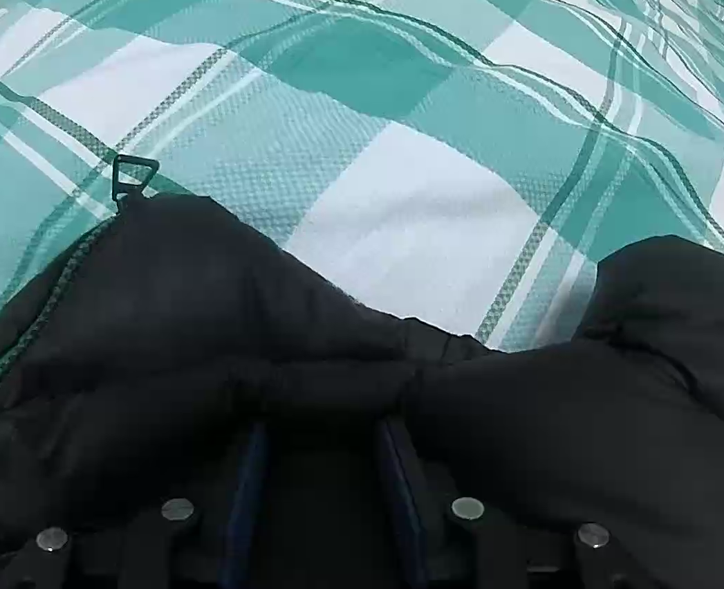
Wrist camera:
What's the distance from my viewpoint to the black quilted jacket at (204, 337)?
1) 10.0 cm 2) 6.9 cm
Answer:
1
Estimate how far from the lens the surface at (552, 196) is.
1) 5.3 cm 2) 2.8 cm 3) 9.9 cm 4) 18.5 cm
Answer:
4
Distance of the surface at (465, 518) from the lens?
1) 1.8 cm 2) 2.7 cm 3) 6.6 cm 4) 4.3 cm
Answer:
3
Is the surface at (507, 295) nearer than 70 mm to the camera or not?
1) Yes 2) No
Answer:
2
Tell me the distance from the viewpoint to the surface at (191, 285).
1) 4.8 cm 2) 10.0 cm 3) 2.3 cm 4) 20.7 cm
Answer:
2
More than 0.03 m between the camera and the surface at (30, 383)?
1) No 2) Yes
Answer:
2
